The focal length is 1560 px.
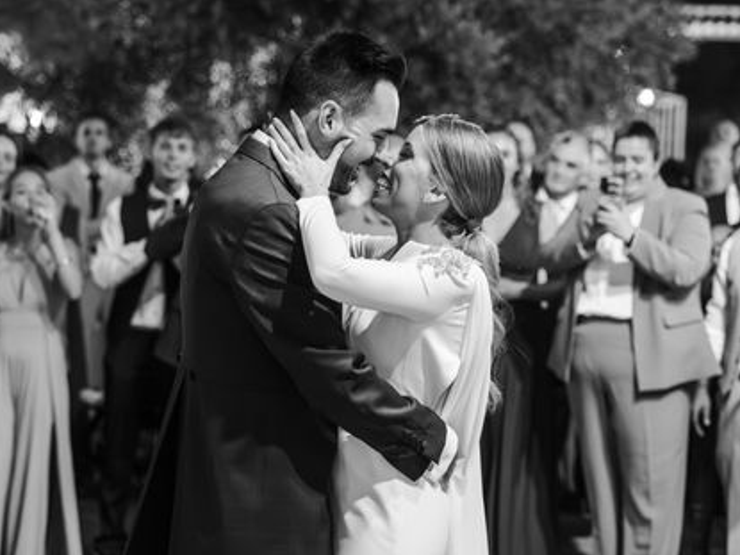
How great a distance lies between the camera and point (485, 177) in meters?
4.05

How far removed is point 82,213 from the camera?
9.04m

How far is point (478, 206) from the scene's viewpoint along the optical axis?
13.3 feet

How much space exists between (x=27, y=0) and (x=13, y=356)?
11.3m

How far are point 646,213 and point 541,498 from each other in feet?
4.50

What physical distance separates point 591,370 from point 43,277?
2.41 meters

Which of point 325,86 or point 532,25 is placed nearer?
point 325,86

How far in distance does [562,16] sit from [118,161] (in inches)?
162

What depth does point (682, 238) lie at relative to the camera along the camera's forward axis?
21.6ft

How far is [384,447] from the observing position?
3637mm

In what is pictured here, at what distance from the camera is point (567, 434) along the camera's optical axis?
8.53 m

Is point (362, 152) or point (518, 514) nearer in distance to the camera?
point (362, 152)

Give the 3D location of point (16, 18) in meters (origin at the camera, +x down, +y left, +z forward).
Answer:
(-2.86, 3.91, 17.23)

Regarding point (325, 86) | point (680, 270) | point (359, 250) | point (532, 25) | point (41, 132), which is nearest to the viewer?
point (325, 86)

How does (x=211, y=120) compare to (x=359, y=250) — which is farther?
(x=211, y=120)

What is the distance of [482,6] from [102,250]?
7.22 metres

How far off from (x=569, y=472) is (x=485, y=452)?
5.66ft

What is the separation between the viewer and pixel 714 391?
7581 mm

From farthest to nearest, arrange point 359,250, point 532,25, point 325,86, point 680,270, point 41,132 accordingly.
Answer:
point 532,25, point 41,132, point 680,270, point 359,250, point 325,86

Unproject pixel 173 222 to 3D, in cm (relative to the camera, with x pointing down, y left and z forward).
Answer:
(-24, 87, 690)

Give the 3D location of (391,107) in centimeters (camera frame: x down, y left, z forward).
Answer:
(-41, -5, 375)

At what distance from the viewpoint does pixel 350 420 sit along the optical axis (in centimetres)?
356

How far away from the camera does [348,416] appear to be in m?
3.55
